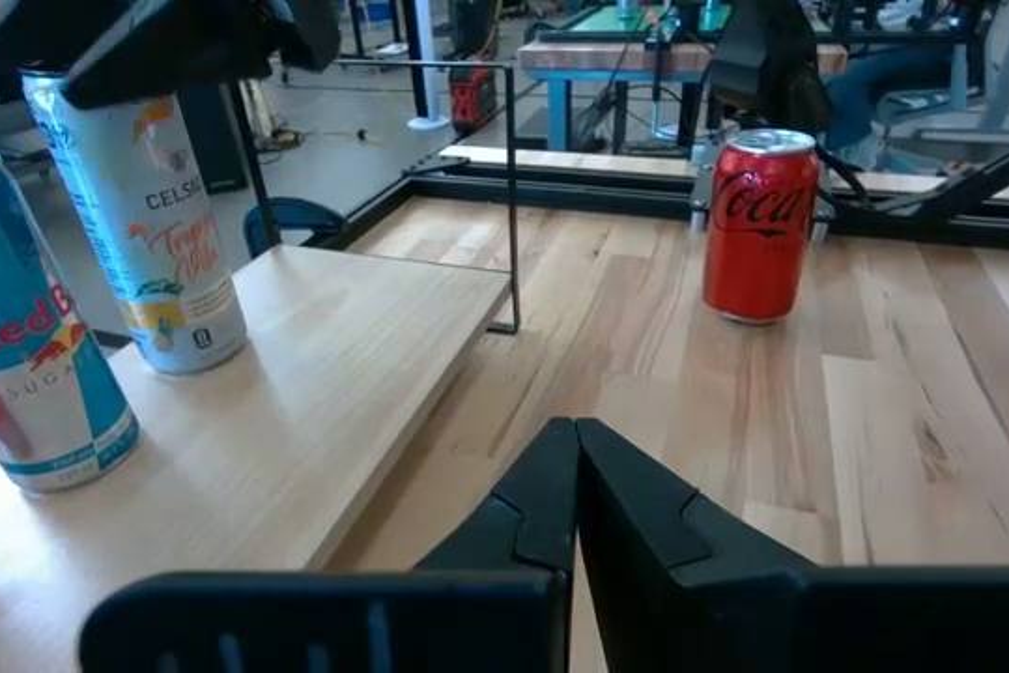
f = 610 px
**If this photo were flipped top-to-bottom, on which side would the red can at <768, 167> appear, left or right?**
Right

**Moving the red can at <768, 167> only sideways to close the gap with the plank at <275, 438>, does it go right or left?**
Left

